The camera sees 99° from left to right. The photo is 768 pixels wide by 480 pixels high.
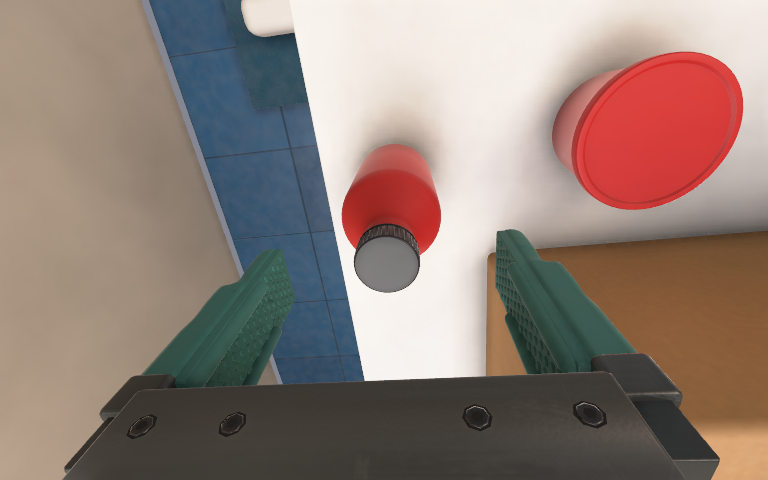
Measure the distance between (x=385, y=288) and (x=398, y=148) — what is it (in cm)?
16.0

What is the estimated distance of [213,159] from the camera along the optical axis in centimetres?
110.9

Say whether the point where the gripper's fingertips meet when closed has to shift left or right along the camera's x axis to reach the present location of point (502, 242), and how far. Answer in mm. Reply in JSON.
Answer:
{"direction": "right", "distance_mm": 45}

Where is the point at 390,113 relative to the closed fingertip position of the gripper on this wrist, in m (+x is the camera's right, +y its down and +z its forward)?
(0.004, -0.135, 0.169)

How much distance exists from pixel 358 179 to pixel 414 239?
7.5 centimetres

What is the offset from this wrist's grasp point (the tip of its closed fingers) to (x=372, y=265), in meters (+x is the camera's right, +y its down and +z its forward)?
(-0.009, 0.002, 0.036)

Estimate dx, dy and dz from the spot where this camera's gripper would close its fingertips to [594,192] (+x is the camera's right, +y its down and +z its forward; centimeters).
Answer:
(16.8, -5.1, 11.6)

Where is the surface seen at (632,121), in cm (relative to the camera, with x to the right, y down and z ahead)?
(18.4, -8.8, 24.7)

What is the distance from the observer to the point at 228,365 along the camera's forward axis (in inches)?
4.09

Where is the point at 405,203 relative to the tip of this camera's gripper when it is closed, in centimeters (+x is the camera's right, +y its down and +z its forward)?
(1.2, -3.7, 6.8)

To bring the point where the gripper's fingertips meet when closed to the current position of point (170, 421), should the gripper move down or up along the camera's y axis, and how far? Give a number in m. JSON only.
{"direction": "down", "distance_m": 0.022}

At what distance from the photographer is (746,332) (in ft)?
0.760

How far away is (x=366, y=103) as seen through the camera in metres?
0.319

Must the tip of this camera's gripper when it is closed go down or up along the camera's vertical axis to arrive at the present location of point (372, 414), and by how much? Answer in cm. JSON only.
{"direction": "down", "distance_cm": 1.8}

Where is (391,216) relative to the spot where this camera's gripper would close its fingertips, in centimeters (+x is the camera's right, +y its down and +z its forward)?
(0.2, -2.7, 6.0)

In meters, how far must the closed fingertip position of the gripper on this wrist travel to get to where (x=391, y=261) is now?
0.034

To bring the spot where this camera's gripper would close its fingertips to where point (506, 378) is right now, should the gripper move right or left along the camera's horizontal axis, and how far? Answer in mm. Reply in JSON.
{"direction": "right", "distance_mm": 20}

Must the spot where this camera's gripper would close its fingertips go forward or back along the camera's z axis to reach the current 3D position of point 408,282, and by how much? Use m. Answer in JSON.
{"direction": "forward", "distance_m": 0.039}

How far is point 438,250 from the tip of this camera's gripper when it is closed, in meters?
0.238

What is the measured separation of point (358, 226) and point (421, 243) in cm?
4.6
